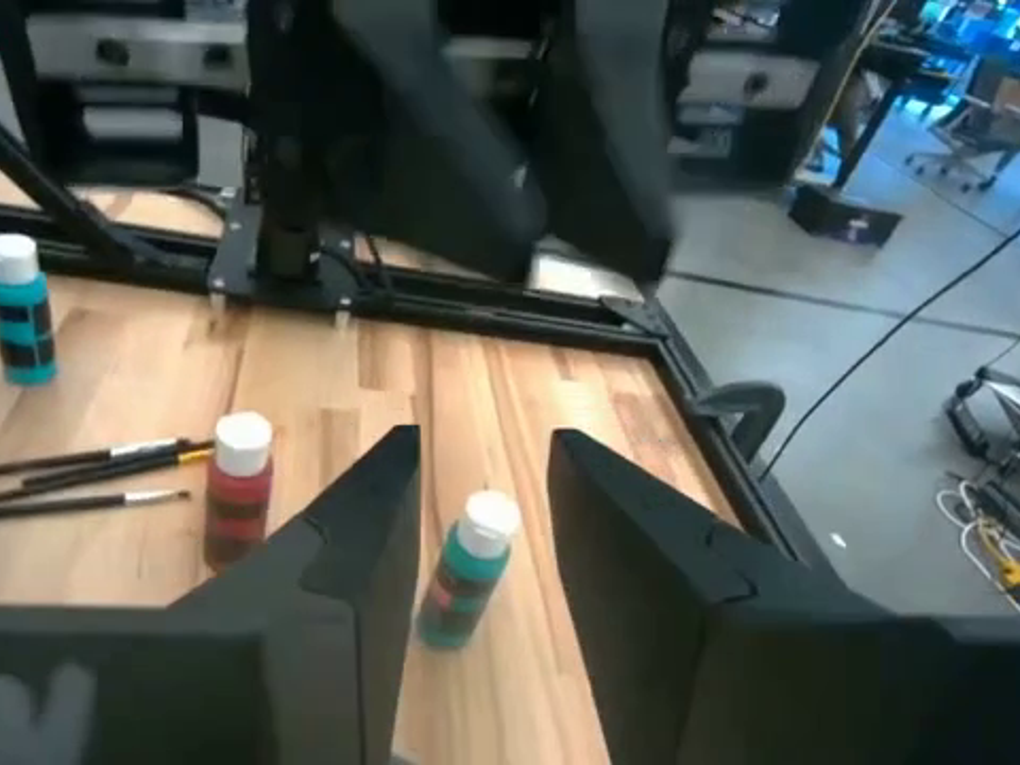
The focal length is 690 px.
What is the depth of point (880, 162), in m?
5.187
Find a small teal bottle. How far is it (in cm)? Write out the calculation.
Position in the image: (20, 296)
Edge pixels: (12, 235), (29, 383)
Span in pixels = sqrt((29 - 12)**2 + (383 - 235)**2) = 149 px
Physical span ~ 10.0 cm
Distance = focal length * physical span / span in pixels = 690 * 10.0 / 149 = 46.3 cm
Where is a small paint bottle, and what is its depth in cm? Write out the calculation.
Position in the image: (477, 545)
Edge pixels: (440, 560), (498, 581)
Span in pixels = sqrt((498 - 440)**2 + (581 - 560)**2) = 62 px
Physical span ~ 3.1 cm
Distance = focal length * physical span / span in pixels = 690 * 3.1 / 62 = 34.5 cm
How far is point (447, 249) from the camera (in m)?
0.102
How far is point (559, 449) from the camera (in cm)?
10.0
